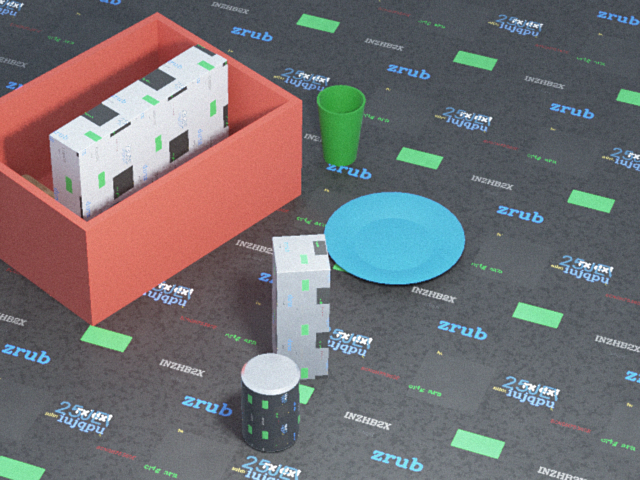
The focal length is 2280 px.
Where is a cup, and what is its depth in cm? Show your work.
Location: (340, 123)
Edges: (341, 85), (341, 165)
Span in pixels = 165 − 85 = 80 px
Physical span ≈ 11.7 cm
Depth = focal length × physical span ÷ span in pixels = 2280 × 11.7 ÷ 80 = 333.4 cm
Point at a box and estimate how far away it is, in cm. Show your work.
Location: (301, 302)
Edges: (272, 307), (328, 307)
Span in pixels = 328 − 272 = 56 px
Physical span ≈ 7.2 cm
Depth = focal length × physical span ÷ span in pixels = 2280 × 7.2 ÷ 56 = 293.1 cm
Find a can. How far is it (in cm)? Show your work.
Location: (270, 402)
Edges: (270, 354), (270, 450)
Span in pixels = 450 − 354 = 96 px
Physical span ≈ 12.4 cm
Depth = focal length × physical span ÷ span in pixels = 2280 × 12.4 ÷ 96 = 294.5 cm
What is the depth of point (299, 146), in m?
3.251
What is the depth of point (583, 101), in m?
3.491
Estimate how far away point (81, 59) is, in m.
3.268
